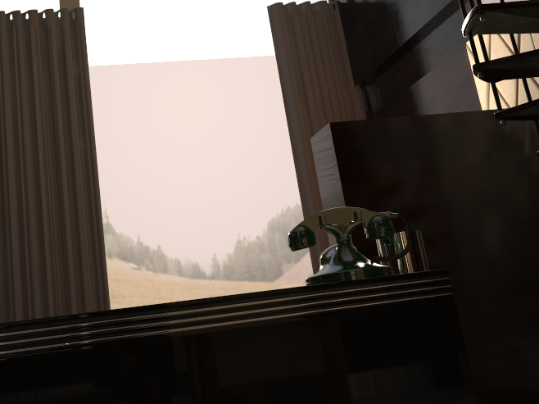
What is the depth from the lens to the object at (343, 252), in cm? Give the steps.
Edge pixels: (289, 248), (396, 236)
Physical size parallel to the image plane ≈ 18.8 cm
Apparent size = √((396 - 289)² + (248 - 236)²) = 108 px
Focal length ≈ 730 px
Depth = focal length × physical size / apparent size = 730 × 18.8 / 108 = 127.1 cm
